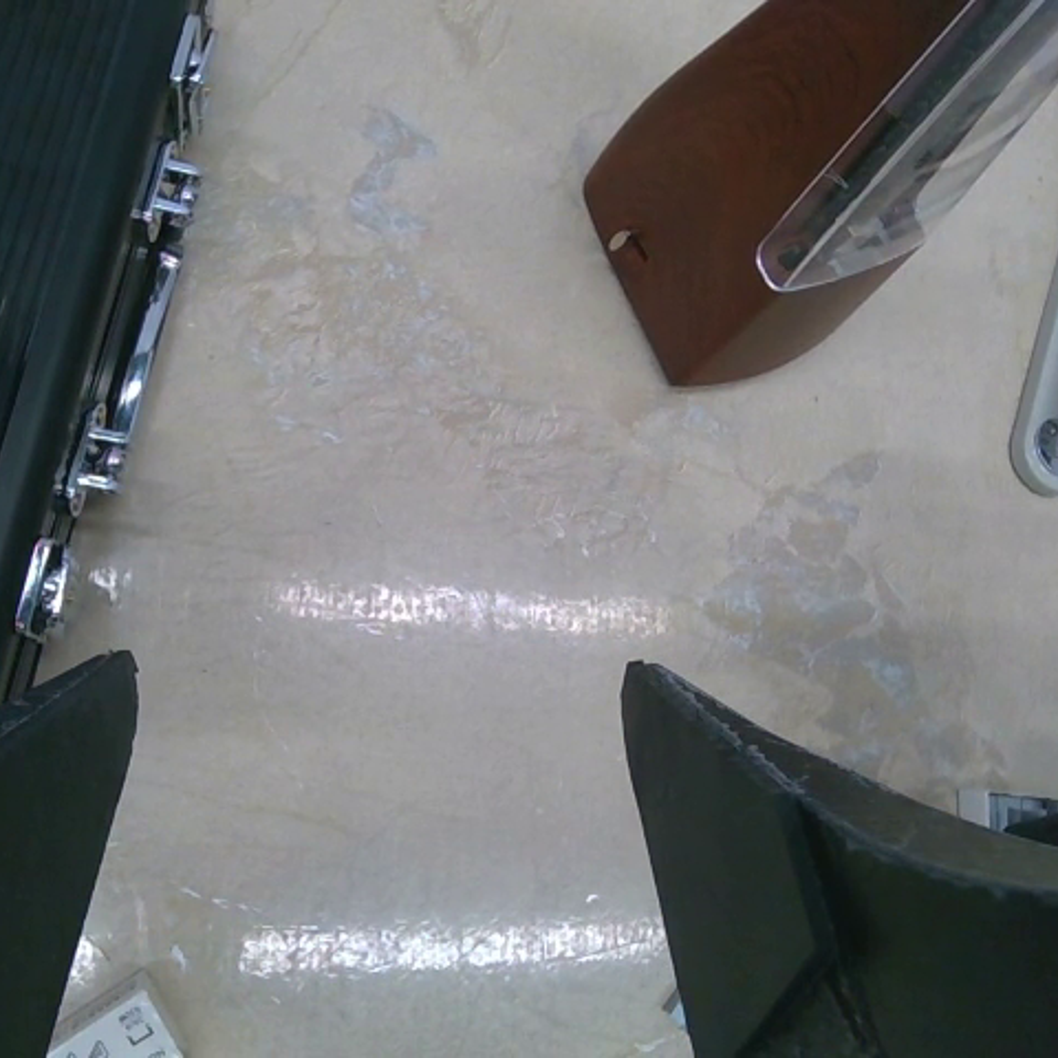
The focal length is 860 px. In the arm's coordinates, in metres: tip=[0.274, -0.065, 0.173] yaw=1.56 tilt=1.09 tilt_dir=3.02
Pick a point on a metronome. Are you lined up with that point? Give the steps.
Metronome: at (792, 166)
Where the gripper would land if it went straight down: (299, 708)
Gap right in the picture ~ 0.141 m
Gap up in the picture ~ 0.169 m
Picture right, in the arm's axes = (cos(yaw), sin(yaw)) = (cos(1.56), sin(1.56)) = (0.011, 1.000)
Picture up, in the arm's axes = (-sin(yaw), cos(yaw)) = (-1.000, 0.011)
Move = gap right * picture right + gap up * picture up = 0.141 * (0.011, 1.000) + 0.169 * (-1.000, 0.011) = (-0.167, 0.143) m
Target = tip + move = (0.274, -0.065) + (-0.167, 0.143) = (0.107, 0.078) m
Length of the move = sqrt((-0.167)**2 + 0.143**2) = 0.220 m
Lined up (within 0.02 m)? 0.220 >= 0.02, so no
